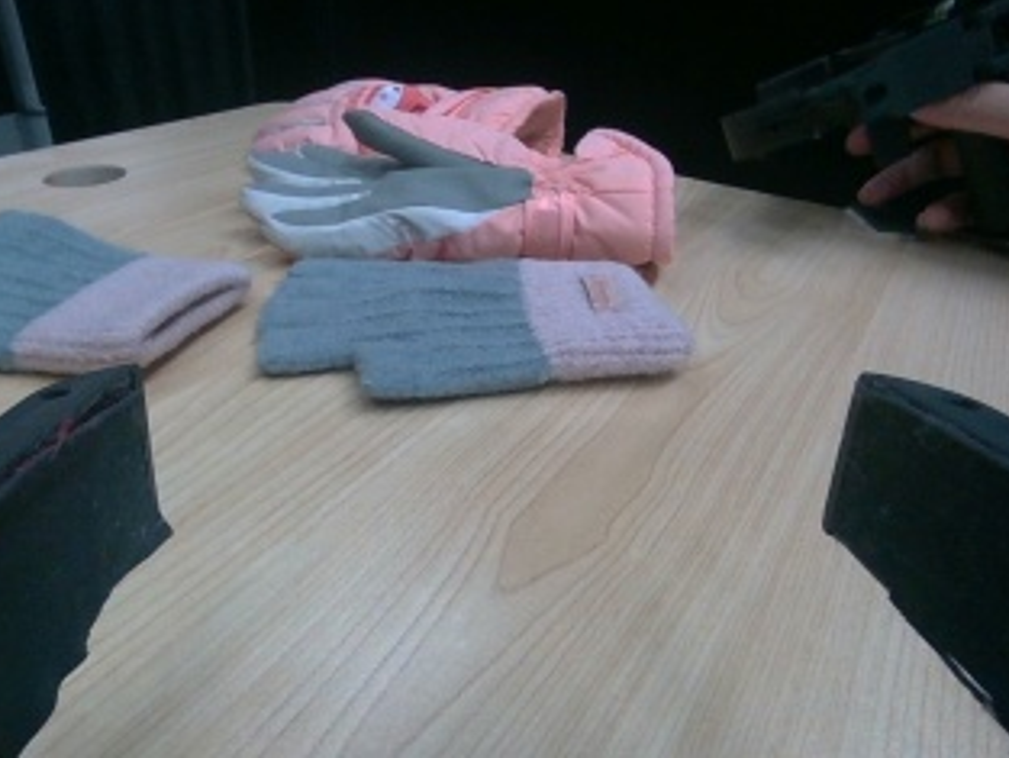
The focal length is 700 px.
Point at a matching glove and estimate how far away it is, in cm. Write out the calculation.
Location: (462, 198)
Opposite edges: (253, 182), (672, 191)
Size in the image = √((672 − 253)² + (191 − 182)²) = 419 px
True size ≈ 20.8 cm
Distance from the camera = focal length × true size / size in the image = 700 × 20.8 / 419 = 34.7 cm
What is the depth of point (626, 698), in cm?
14.4
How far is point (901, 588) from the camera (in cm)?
8.1
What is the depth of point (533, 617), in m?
0.161
